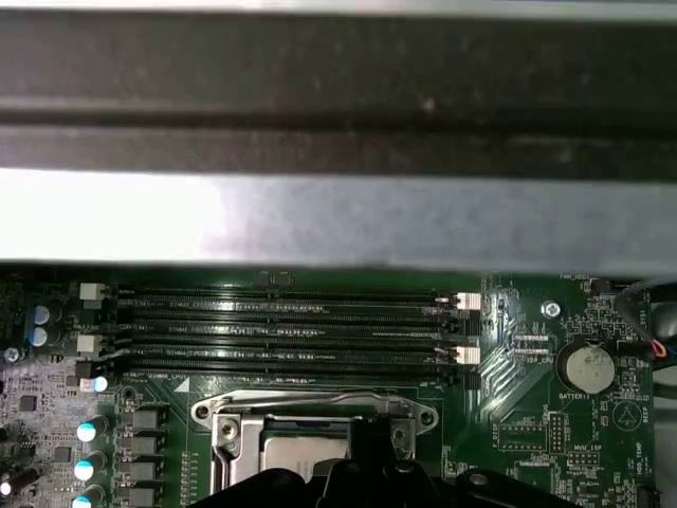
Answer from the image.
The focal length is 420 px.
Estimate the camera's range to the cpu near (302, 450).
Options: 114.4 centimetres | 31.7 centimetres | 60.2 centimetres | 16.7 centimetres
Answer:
16.7 centimetres
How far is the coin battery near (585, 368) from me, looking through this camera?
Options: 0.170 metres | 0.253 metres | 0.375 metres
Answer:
0.170 metres
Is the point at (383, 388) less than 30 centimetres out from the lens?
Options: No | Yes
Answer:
Yes
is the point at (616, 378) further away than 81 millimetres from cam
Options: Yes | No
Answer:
Yes
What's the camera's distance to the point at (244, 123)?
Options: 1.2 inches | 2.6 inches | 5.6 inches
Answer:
1.2 inches
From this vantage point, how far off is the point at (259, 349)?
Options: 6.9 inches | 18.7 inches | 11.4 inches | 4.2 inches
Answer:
6.9 inches
